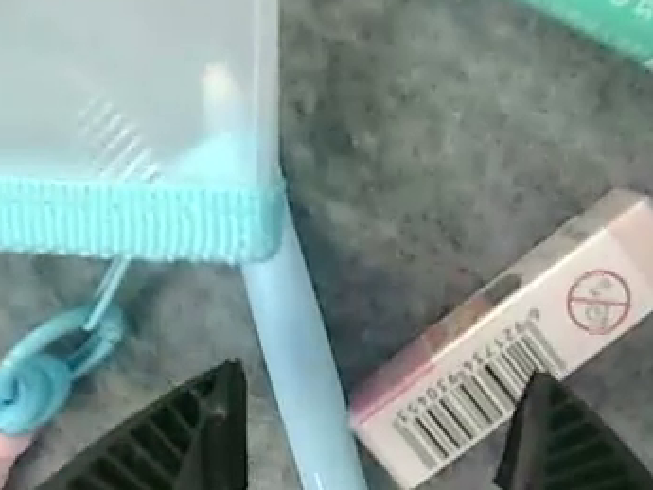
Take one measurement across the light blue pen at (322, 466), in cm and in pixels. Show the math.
Real size ≈ 1.1 cm
Edges: (297, 474), (358, 457)
Size in the image = √((358 − 297)² + (474 − 457)²) = 63 px
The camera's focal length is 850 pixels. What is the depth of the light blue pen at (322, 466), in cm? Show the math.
Distance from the camera = focal length × real size ÷ size in the image = 850 × 1.1 ÷ 63 = 14.8 cm
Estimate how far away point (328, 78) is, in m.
0.145
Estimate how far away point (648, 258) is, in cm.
13.4
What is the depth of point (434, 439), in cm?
14.0
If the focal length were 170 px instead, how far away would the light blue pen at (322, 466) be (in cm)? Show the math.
Distance from the camera = focal length × real size ÷ size in the image = 170 × 1.1 ÷ 63 = 3.0 cm
